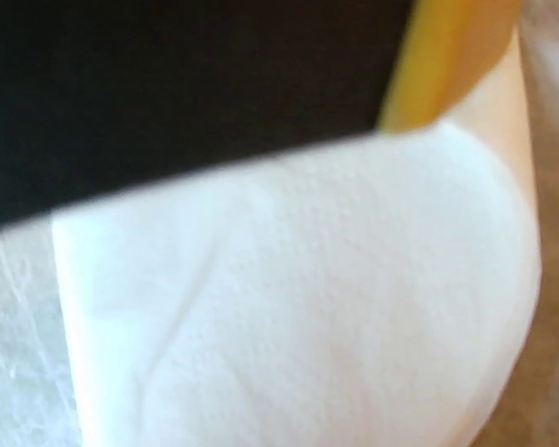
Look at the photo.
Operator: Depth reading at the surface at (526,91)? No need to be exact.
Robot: 3 in.
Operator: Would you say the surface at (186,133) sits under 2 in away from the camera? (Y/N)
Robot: Y.
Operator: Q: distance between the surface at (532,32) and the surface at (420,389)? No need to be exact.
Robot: 2 in.
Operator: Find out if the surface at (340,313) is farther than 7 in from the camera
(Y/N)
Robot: N.
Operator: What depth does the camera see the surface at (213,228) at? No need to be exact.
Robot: 3 in.
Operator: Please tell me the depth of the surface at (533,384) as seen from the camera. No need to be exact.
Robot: 3 in.
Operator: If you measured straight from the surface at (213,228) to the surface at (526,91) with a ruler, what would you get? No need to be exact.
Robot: 2 in.
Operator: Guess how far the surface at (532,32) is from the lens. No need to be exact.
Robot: 3 in.
